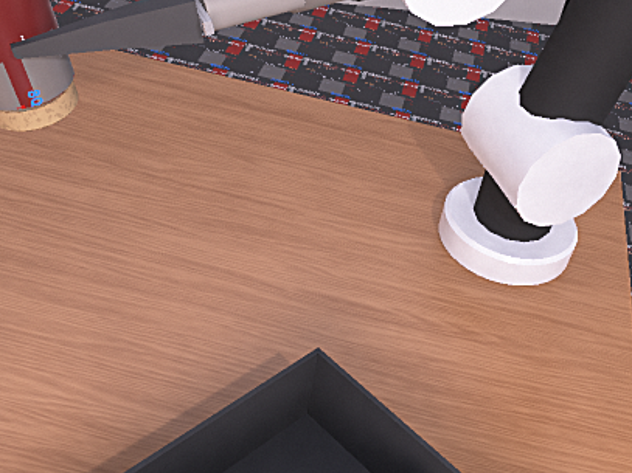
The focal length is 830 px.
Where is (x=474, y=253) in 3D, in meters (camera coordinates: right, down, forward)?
(0.151, 0.016, 0.785)

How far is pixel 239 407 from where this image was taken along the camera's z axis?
56.5 centimetres

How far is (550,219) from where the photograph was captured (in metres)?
0.75

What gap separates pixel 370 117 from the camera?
3.247 ft

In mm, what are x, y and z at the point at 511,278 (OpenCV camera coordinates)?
(187, 40, 785)

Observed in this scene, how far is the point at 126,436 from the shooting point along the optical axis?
62.2 cm

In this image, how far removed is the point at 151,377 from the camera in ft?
2.18

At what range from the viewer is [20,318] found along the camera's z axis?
696 mm

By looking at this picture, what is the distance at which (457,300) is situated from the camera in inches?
30.37

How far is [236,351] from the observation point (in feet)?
2.28

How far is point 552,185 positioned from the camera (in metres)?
0.72
